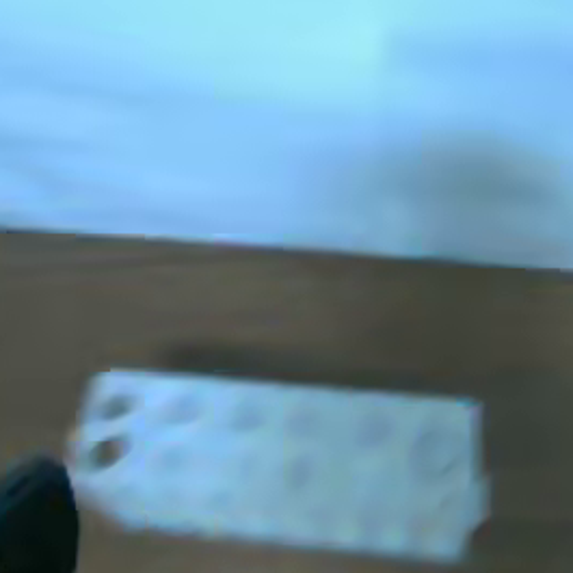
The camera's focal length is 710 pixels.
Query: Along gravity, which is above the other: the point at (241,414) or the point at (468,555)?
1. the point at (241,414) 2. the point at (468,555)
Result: 1. the point at (241,414)
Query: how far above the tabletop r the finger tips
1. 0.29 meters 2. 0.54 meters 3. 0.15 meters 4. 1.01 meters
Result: 1. 0.29 meters
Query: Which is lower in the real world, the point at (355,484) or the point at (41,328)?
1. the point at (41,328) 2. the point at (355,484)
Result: 1. the point at (41,328)
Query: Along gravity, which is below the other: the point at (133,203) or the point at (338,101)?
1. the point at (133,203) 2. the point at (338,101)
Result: 1. the point at (133,203)
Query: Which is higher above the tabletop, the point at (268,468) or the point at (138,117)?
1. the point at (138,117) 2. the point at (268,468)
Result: 1. the point at (138,117)
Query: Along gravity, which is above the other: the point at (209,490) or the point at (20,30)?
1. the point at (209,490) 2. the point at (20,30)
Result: 2. the point at (20,30)
